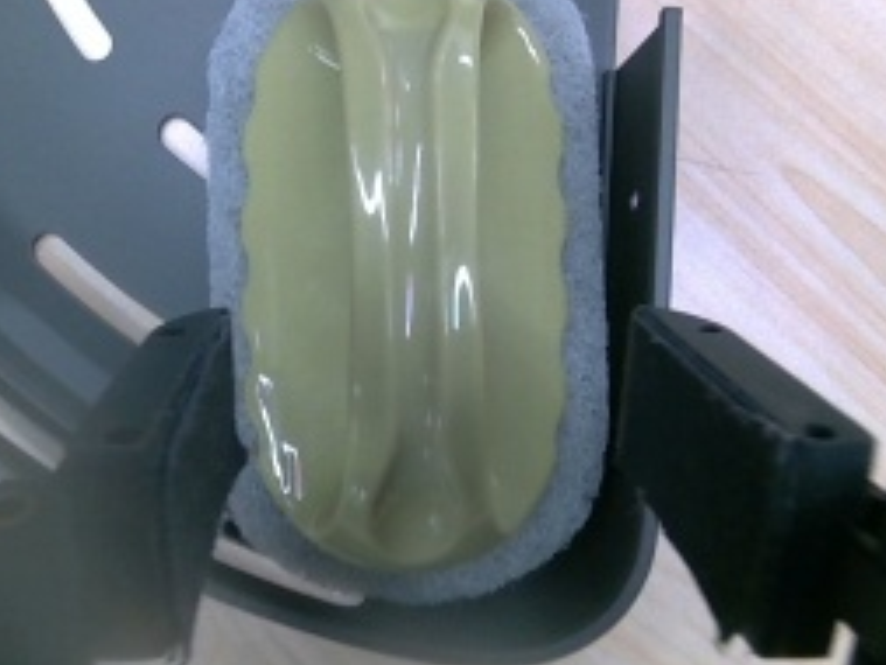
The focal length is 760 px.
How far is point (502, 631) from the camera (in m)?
0.14
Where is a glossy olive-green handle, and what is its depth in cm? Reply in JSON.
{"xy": [411, 250], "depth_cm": 12.9}
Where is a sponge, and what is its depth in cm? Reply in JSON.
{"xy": [569, 197], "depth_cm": 14.4}
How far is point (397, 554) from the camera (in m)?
0.14
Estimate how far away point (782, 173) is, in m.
0.17
